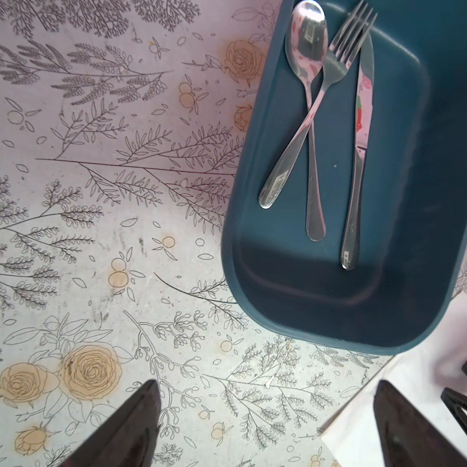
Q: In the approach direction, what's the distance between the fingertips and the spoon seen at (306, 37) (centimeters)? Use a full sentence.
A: Measured along the approach axis, the fingertips are short of the spoon seen at (306, 37) by 17.3 centimeters.
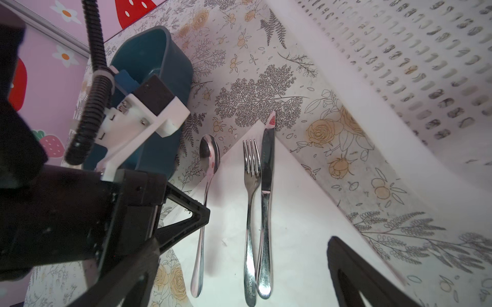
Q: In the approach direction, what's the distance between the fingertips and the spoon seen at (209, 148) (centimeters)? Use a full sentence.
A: Measured along the approach axis, the fingertips are short of the spoon seen at (209, 148) by 15.4 centimeters.
